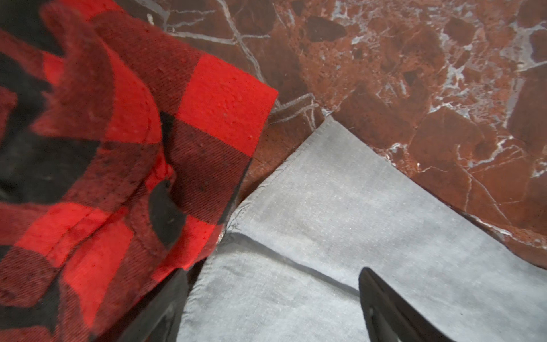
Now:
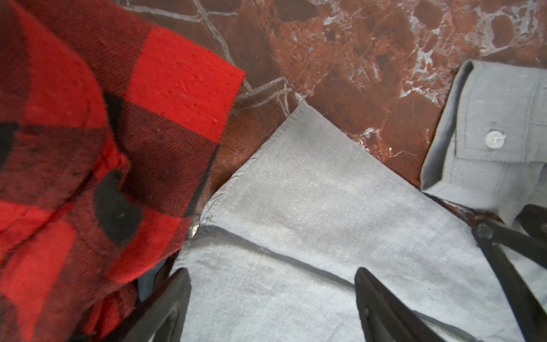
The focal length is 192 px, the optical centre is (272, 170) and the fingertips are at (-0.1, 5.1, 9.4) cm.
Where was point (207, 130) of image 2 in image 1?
[243, 144]
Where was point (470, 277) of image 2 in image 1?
[509, 304]
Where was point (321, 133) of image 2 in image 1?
[347, 148]
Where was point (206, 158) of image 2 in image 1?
[240, 170]
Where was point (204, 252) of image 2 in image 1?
[230, 258]
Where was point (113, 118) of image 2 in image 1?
[165, 134]
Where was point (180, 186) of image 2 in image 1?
[216, 195]
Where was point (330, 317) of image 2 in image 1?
[351, 334]
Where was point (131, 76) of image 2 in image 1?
[182, 98]
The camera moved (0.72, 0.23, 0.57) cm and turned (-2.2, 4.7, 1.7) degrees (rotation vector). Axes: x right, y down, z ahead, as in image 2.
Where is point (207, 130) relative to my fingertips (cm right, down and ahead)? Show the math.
Same point in image 1: (243, 144)
Lens distortion: small
Corrected for the turn = (243, 144) rotated by (2.2, -4.7, -1.7) degrees = (226, 137)
Shift in x = 226 − 207 = 19 px
Pixels from centre = 226 − 272 = -46 px
Depth = (focal length × move right − pixels from centre × move ahead) ÷ shift = (192 × 0.72 − (-46) × 0.57) ÷ 19 = (138.24 − (-26.22)) ÷ 19 = 164.46 ÷ 19 = 8.7 cm
Right of the camera = (x − centre x) × depth ÷ focal length = (207 − 272) × 8.7 ÷ 192 = -2.9 cm
Down from the camera = (y − centre y) × depth ÷ focal length = (130 − 170) × 8.7 ÷ 192 = -1.8 cm
From the fingertips = (right, down, depth) − fingertips = (-2.9, -1.8, 8.7) − (-0.1, 5.1, 9.4) = (-2.8, -6.9, -0.7) cm
Between the fingers? no
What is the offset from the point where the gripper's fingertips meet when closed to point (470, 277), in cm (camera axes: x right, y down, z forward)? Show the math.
Same point in image 1: (509, 304)
Lens distortion: small
Corrected for the turn = (509, 304) rotated by (2.2, -4.7, -1.7) degrees = (471, 276)
Shift in x = 471 − 470 = 1 px, too small to triangulate
Depth by eye ≈ 16.8 cm
Right of the camera ≈ 17.4 cm
Down from the camera ≈ 8.8 cm
From the fingertips = (right, down, depth) − fingertips = (17.4, 8.8, 16.8) − (-0.1, 5.1, 9.4) = (17.5, 3.7, 7.4) cm
Between the fingers? no
